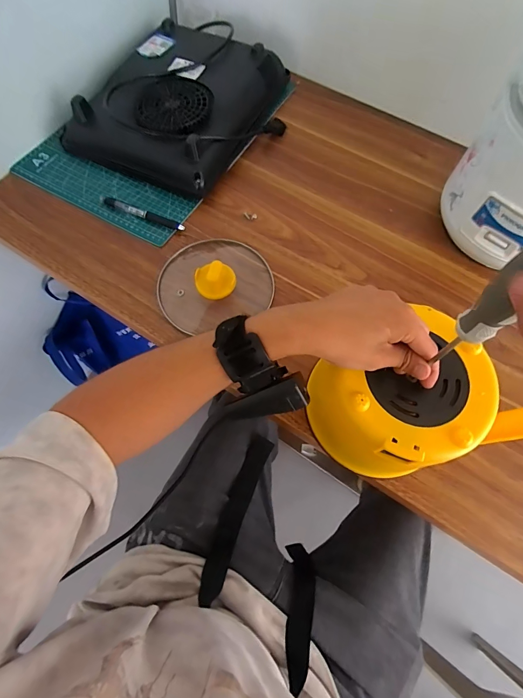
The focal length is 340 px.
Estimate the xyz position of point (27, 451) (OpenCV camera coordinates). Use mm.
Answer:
(-172, 76, 252)

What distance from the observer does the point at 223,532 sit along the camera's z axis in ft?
1.64

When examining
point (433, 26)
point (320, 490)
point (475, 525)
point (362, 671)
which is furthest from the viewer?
point (320, 490)

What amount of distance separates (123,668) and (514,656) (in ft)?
3.85

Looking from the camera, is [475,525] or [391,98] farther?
[391,98]

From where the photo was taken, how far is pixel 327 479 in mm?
1029

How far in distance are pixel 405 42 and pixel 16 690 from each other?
928 mm

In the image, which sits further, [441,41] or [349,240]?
[441,41]

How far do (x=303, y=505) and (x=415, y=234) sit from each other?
814mm

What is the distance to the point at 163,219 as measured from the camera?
20.77 inches

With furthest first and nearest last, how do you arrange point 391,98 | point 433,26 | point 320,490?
1. point 320,490
2. point 391,98
3. point 433,26

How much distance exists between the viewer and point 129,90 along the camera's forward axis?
559mm

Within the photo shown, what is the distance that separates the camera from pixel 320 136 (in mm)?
633

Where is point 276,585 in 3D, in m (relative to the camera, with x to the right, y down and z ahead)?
(0.021, 0.328, 0.475)

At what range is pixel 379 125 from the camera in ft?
2.16

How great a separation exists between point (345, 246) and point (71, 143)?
486 mm

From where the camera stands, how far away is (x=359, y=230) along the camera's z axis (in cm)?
54.3

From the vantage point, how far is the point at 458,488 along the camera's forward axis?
0.40m

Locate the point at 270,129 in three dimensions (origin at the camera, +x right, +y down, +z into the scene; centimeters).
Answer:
(1.6, -38.2, 59.5)

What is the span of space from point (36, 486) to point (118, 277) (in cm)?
32.7

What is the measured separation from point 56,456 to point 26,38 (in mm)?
599

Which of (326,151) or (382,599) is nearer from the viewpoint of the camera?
(382,599)

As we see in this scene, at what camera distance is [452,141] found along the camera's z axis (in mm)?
648
